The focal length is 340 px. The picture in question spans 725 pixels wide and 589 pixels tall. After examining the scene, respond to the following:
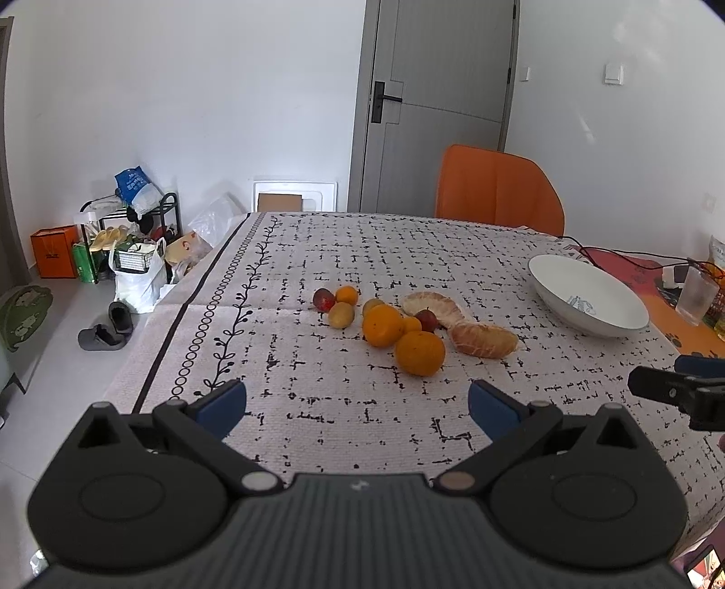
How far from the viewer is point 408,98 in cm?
156.2

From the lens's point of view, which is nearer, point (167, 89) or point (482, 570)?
point (482, 570)

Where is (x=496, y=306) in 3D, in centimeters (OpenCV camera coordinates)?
(17.3, 0.5, 40.4)

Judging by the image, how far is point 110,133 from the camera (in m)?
1.412

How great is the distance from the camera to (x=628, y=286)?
54.5 cm

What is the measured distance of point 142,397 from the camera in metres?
0.228

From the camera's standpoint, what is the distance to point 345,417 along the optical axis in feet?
0.801

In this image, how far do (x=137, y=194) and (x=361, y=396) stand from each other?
1.825 metres

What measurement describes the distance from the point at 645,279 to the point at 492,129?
1.447 metres

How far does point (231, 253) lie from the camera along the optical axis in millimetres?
463

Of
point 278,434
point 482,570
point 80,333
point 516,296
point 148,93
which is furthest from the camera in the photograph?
point 148,93

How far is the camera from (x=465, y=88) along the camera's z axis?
5.066 ft

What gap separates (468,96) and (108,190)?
7.346ft

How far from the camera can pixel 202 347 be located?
11.47 inches

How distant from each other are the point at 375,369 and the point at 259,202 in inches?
66.28

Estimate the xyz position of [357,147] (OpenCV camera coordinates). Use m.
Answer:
(-0.015, -0.837, 1.691)

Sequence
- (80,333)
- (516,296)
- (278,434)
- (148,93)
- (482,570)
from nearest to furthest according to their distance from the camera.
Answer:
1. (482,570)
2. (278,434)
3. (516,296)
4. (80,333)
5. (148,93)

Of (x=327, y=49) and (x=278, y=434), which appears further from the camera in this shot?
(x=327, y=49)

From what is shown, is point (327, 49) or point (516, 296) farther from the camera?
point (327, 49)

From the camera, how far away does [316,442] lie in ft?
0.725

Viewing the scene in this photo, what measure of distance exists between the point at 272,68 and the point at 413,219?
4.635ft

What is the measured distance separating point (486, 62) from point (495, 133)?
445mm

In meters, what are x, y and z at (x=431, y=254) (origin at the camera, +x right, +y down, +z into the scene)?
(0.110, -0.075, 0.510)
